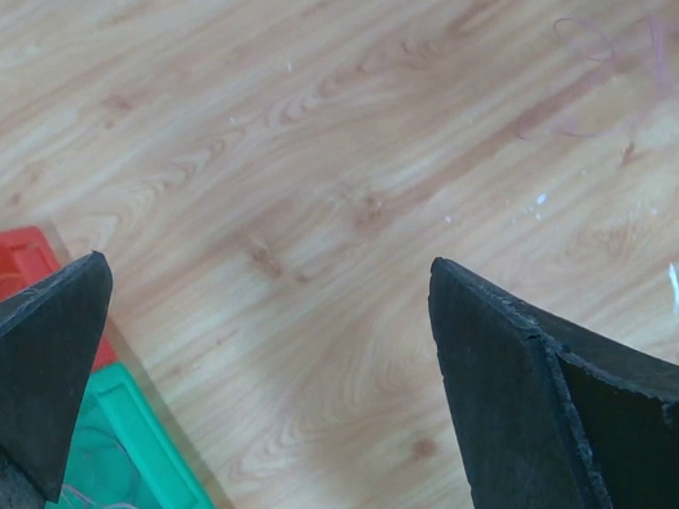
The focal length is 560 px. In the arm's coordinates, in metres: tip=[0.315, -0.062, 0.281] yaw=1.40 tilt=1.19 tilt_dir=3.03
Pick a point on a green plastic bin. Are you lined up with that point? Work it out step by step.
Green plastic bin: at (129, 470)
Going straight down, the gripper lands at: (317, 337)
Offset right in the picture ≈ -0.130 m
Offset up in the picture ≈ -0.090 m
Picture right, in the arm's axes = (cos(yaw), sin(yaw)) = (cos(1.40), sin(1.40)) = (0.170, 0.985)
Picture up, in the arm's axes = (-sin(yaw), cos(yaw)) = (-0.985, 0.170)
Move = offset right × picture right + offset up × picture up = -0.130 × (0.170, 0.985) + (-0.090) × (-0.985, 0.170) = (0.067, -0.143) m
Goal = tip + move = (0.315, -0.062) + (0.067, -0.143) = (0.382, -0.205) m
Length of the move = √(0.067² + (-0.143)²) = 0.158 m
Lined up (within 0.02 m)? 0.158 ≥ 0.02, so no
